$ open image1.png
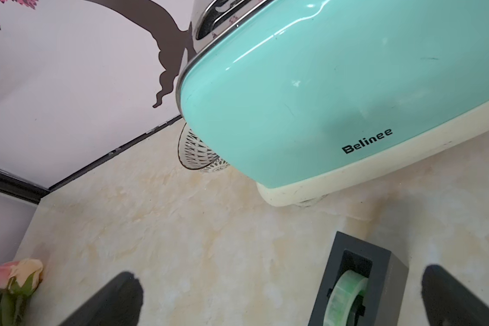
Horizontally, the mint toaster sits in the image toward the right.
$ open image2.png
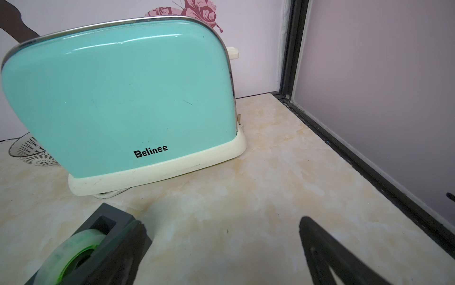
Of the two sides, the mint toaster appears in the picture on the left.
